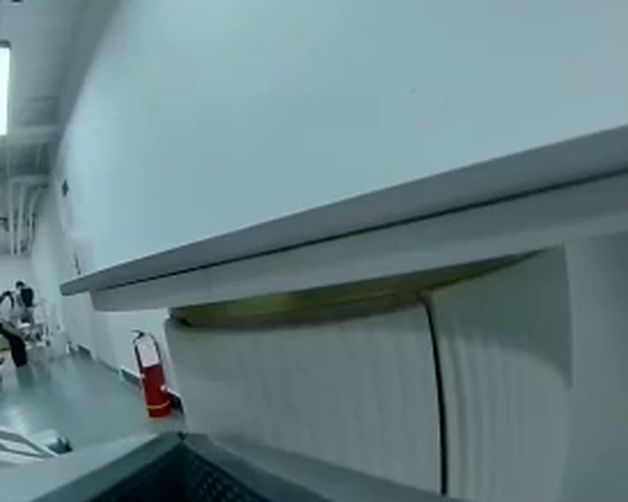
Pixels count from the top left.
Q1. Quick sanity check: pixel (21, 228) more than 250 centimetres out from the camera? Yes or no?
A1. yes

